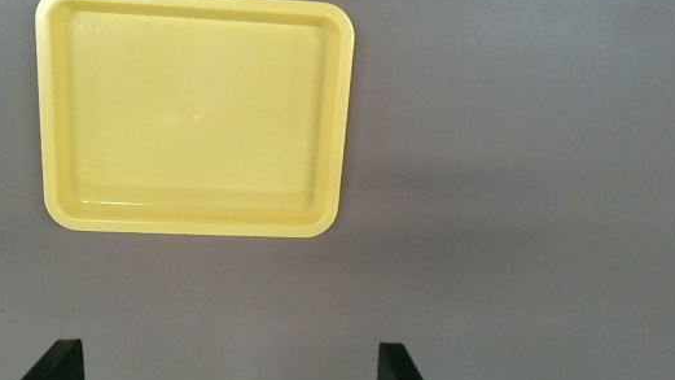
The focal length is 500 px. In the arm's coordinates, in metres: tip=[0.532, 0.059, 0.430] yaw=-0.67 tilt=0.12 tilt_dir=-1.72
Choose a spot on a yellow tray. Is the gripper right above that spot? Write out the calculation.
Yellow tray: pixel (193, 110)
Where the gripper would land: (235, 143)
Gap right in the picture ~ -0.047 m
Gap up in the picture ~ 0.040 m
Picture right, in the arm's axes = (cos(yaw), sin(yaw)) = (cos(-0.67), sin(-0.67)) = (0.784, -0.621)
Picture up, in the arm's axes = (-sin(yaw), cos(yaw)) = (0.621, 0.784)
Move = gap right * picture right + gap up * picture up = -0.047 * (0.784, -0.621) + 0.040 * (0.621, 0.784) = (-0.012, 0.061) m
New position = tip + move = (0.532, 0.059) + (-0.012, 0.061) = (0.520, 0.120) m
Distance to move = sqrt((-0.012)**2 + 0.061**2) = 0.062 m
Lined up (within 0.02 m)? 0.062 >= 0.02, so no
